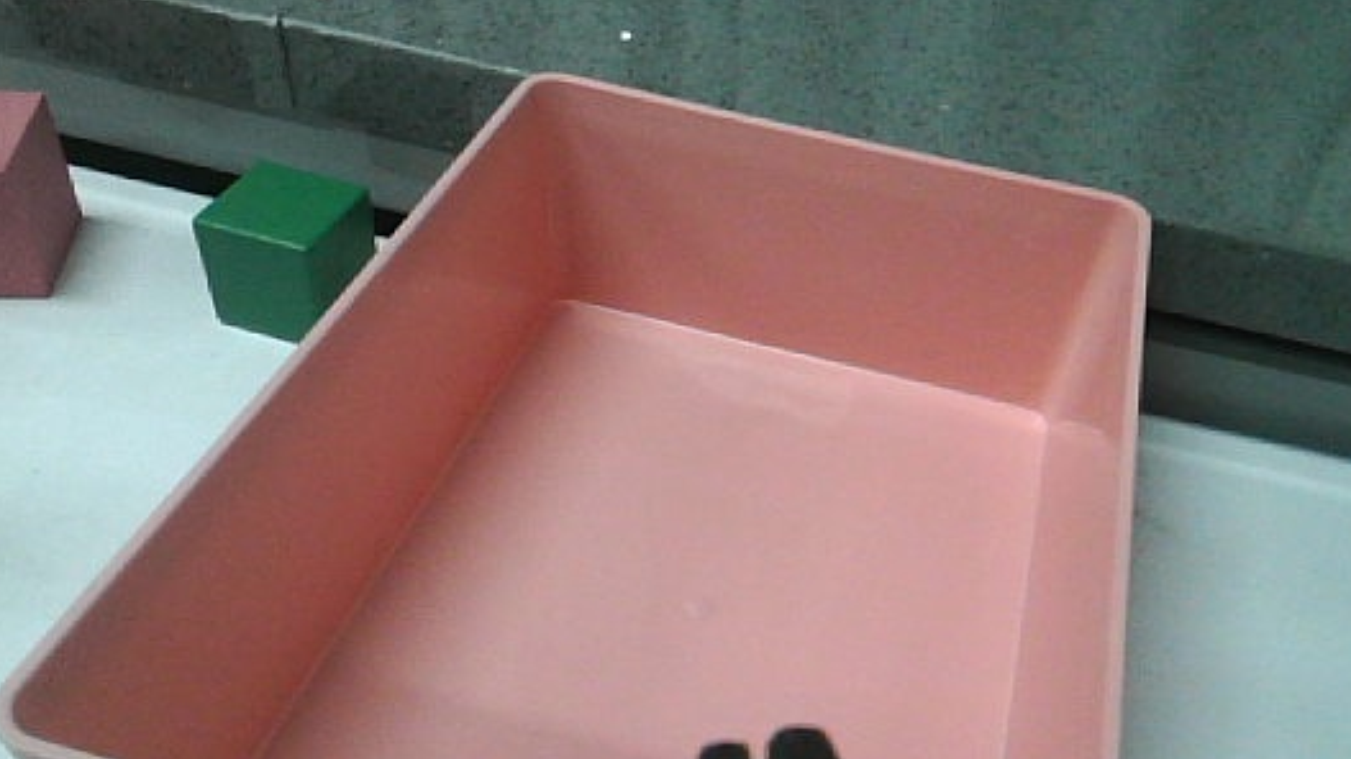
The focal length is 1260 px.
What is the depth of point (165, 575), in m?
0.317
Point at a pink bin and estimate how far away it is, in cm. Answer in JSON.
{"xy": [708, 426], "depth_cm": 50.5}
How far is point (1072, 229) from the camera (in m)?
0.477
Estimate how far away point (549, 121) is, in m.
0.495
